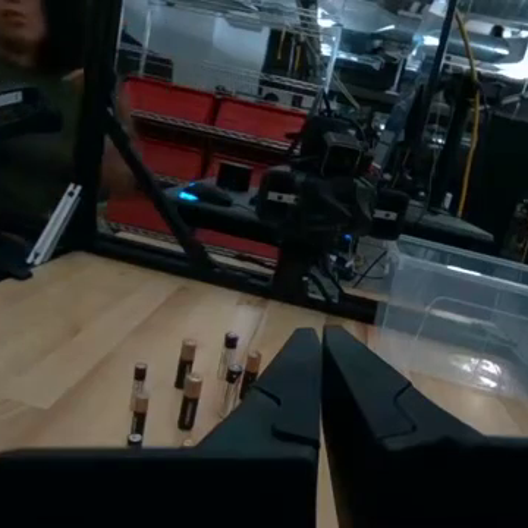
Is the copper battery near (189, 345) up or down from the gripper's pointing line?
Down
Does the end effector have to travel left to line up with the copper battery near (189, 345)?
Yep
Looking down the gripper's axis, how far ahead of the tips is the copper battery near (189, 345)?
12.0 inches
